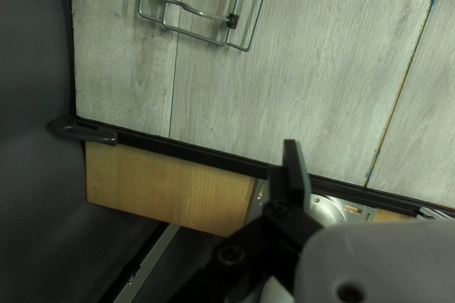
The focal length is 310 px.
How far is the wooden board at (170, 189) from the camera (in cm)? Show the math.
Real size ≈ 28.3 cm
Opposite edges: (86, 168), (246, 208)
Size in pixels = √((246 − 86)² + (208 − 168)²) = 165 px
Depth = focal length × real size / size in pixels = 310 × 28.3 / 165 = 53.2 cm
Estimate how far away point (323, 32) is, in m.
0.395
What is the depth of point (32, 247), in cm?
44.8
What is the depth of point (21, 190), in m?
0.426
